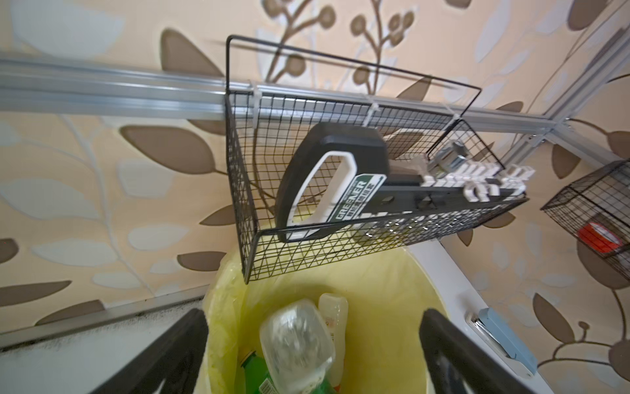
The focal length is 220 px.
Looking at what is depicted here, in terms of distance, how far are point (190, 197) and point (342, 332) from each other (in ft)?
1.044

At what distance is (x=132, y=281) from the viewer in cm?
40.4

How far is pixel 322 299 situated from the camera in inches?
15.41

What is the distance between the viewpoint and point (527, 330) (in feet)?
1.988

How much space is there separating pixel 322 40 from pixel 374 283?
0.320 meters

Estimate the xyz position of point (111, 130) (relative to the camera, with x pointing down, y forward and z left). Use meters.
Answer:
(-0.063, 0.225, 0.208)

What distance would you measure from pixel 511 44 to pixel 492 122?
0.129 metres

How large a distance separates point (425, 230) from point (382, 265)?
0.081 metres

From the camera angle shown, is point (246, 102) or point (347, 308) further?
point (347, 308)

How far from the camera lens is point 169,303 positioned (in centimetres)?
45.6

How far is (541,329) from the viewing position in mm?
579

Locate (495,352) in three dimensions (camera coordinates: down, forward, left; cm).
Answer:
(36.3, 54.3, -45.0)

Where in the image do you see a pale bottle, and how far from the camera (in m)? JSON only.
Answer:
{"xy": [336, 314], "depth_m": 0.378}

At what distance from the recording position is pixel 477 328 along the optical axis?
56.5cm

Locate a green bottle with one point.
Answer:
[254,370]

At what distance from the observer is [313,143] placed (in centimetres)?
13.5

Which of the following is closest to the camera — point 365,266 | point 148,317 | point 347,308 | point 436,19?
point 436,19

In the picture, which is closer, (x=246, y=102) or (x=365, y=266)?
(x=246, y=102)

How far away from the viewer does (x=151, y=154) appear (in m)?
0.255
